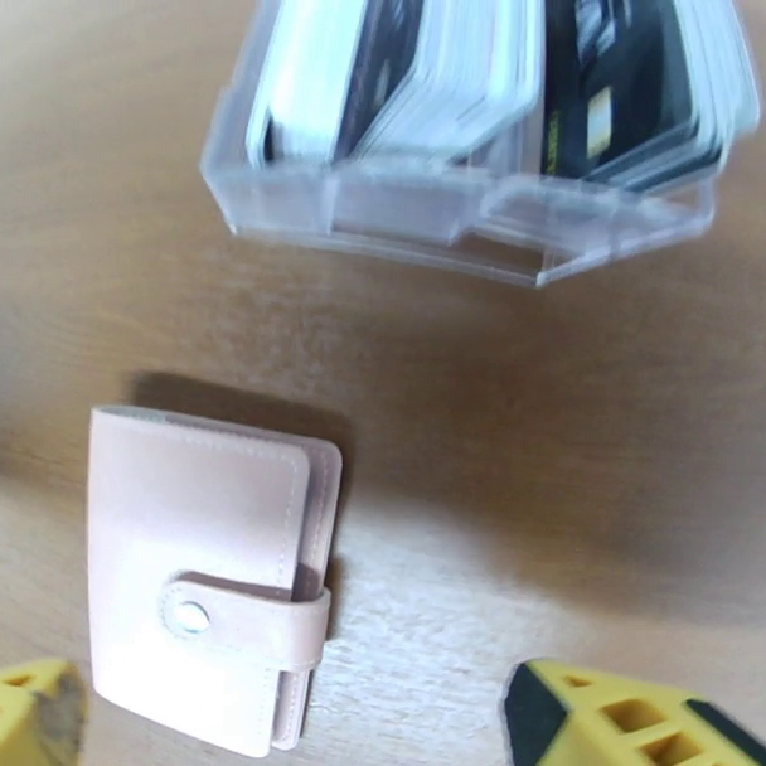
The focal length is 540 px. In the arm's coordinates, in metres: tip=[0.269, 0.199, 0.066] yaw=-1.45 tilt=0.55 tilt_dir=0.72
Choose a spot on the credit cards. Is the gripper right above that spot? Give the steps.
Credit cards: pixel (590, 87)
Where the gripper would land: (390, 583)
Offset right in the picture ≈ 0.053 m
Offset up in the picture ≈ 0.109 m
Picture right, in the arm's axes = (cos(yaw), sin(yaw)) = (cos(-1.45), sin(-1.45)) = (0.121, -0.993)
Picture up, in the arm's axes = (-sin(yaw), cos(yaw)) = (0.993, 0.121)
Move = offset right × picture right + offset up × picture up = 0.053 × (0.121, -0.993) + 0.109 × (0.993, 0.121) = (0.115, -0.039) m
Target = tip + move = (0.269, 0.199) + (0.115, -0.039) = (0.384, 0.160) m
Length of the move = √(0.115² + (-0.039)²) = 0.121 m
Lined up (within 0.02 m)? 0.121 ≥ 0.02, so no
